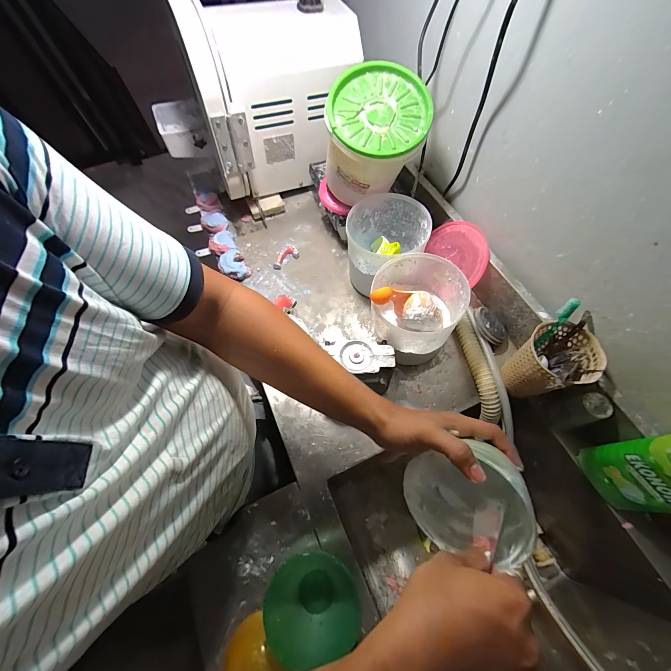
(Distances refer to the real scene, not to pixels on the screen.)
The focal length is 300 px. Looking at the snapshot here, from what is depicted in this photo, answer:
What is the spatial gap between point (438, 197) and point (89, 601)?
2.540 feet

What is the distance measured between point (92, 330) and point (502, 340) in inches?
24.61

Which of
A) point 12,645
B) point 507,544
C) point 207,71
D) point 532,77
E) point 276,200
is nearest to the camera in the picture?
point 12,645

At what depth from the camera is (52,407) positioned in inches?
7.91

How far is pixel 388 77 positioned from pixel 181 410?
0.608 m

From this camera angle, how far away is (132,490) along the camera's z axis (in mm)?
247

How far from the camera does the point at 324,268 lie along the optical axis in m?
0.710

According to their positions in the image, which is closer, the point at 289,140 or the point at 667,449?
the point at 667,449

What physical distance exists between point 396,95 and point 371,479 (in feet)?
2.752

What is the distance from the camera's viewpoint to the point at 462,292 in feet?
1.687

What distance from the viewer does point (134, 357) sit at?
263mm

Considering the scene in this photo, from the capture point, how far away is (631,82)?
334 mm

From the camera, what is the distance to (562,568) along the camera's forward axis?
2.169 feet

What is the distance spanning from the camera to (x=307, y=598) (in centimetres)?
43.4

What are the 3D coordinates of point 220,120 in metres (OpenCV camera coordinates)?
(-0.212, -0.396, 0.551)

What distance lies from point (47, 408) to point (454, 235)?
2.163ft

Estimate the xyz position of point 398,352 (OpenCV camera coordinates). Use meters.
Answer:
(0.113, 0.030, 0.539)

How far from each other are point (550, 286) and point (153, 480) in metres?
0.628

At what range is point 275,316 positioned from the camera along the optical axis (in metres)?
0.368

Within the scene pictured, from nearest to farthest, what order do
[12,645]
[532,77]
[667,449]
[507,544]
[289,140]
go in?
1. [12,645]
2. [507,544]
3. [667,449]
4. [532,77]
5. [289,140]

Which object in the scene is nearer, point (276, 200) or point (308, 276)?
point (308, 276)

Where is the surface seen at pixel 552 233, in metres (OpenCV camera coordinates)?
(0.345, -0.163, 0.477)
